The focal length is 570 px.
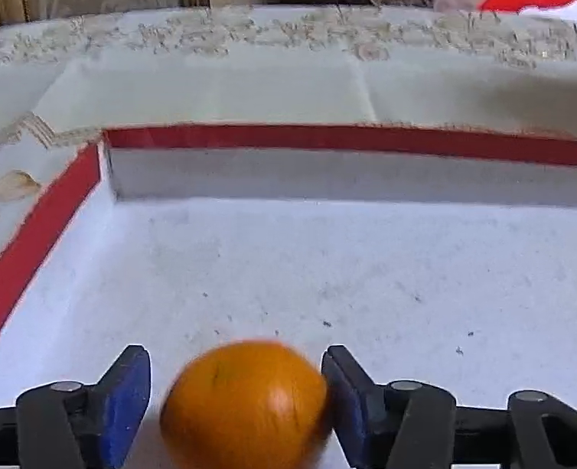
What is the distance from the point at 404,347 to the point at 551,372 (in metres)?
0.05

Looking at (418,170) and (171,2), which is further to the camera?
(171,2)

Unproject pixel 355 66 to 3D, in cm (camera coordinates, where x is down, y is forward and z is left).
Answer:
(-11.8, 39.3, -4.9)

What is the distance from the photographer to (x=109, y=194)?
24.4cm

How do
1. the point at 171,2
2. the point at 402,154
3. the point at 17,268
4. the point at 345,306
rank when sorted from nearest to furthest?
the point at 17,268 < the point at 345,306 < the point at 402,154 < the point at 171,2

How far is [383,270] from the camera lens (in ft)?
0.71

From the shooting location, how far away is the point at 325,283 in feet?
0.69

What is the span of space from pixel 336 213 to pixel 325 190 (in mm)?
12

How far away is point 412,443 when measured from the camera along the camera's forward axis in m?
0.08

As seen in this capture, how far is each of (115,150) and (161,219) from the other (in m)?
0.04

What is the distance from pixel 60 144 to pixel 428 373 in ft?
0.74

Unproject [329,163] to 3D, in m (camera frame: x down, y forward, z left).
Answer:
(-0.030, 0.244, -0.018)

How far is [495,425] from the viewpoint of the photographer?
97 millimetres

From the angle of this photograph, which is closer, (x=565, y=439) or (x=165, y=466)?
(x=565, y=439)

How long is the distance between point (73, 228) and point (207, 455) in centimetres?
12.5

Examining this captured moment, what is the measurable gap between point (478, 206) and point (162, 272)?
0.461 feet

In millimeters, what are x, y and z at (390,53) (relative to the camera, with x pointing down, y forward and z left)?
(-135, 414, -79)

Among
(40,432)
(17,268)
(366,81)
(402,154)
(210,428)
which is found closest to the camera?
(40,432)

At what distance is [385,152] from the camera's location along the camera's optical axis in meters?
0.24

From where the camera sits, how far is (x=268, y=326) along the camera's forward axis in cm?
19.4

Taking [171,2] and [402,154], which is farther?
[171,2]

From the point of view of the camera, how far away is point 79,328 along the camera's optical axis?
189mm

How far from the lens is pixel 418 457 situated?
7.9 cm
